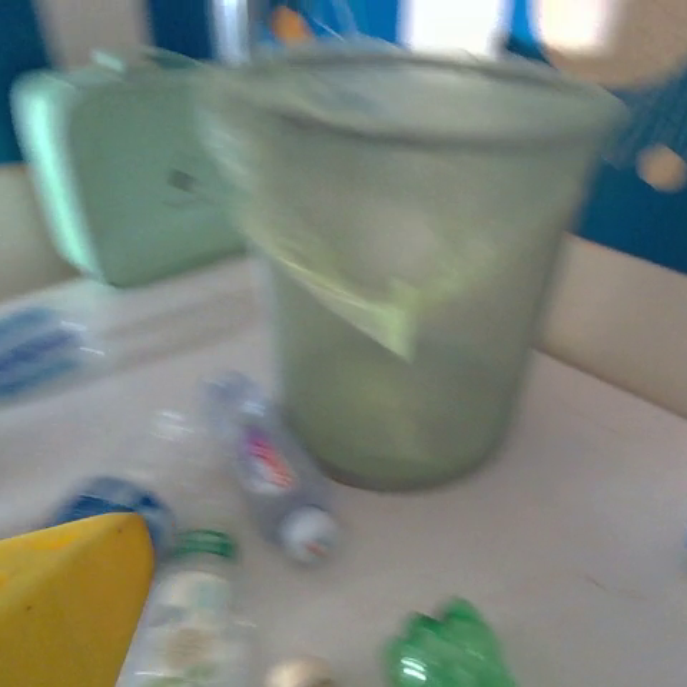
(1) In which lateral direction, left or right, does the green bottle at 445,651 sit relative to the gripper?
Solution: right
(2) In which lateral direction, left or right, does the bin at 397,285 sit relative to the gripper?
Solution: left
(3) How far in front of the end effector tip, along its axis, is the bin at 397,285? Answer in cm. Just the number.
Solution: 22.4
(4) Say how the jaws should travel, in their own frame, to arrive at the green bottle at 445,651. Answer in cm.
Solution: right 1.0, then down 19.7, then forward 11.6
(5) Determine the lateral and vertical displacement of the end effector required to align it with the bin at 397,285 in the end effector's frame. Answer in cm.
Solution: left 1.7, then down 3.9
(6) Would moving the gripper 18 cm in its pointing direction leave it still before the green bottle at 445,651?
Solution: No.
